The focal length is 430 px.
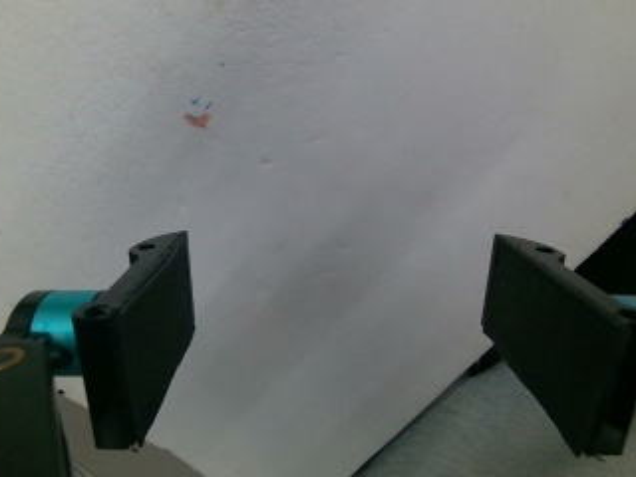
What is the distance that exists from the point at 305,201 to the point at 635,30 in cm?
12.8

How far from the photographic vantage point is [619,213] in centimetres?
16.7

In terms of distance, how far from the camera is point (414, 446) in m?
0.214

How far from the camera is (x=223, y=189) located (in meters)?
0.165

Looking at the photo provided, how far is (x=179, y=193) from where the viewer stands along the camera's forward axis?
16.6 cm

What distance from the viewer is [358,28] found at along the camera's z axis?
0.502ft

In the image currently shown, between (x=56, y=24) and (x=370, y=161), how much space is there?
126 mm

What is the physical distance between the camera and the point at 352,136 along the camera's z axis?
0.528ft

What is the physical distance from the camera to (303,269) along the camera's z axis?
172 millimetres

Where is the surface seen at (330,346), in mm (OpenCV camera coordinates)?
(5, 45, 179)

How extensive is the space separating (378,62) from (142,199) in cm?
10.3

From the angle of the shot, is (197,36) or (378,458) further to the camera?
(378,458)

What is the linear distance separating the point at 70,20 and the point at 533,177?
18.0 centimetres

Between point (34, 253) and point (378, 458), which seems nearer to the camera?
point (34, 253)

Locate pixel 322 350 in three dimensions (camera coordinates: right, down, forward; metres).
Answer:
(0.002, 0.047, 0.179)

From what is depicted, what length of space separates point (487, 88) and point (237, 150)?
0.307 feet

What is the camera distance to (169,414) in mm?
186

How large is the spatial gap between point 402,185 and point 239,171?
0.062 meters

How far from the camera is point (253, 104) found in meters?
0.159

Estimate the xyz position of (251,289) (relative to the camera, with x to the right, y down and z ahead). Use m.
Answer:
(-0.027, 0.021, 0.174)
